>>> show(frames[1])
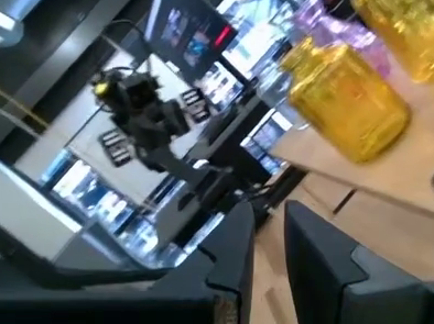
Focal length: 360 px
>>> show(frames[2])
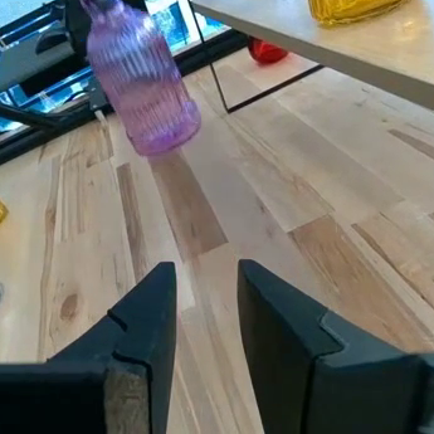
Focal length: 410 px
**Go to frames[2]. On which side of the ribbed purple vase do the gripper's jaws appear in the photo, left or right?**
Right.

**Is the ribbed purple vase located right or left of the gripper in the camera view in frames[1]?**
Right.

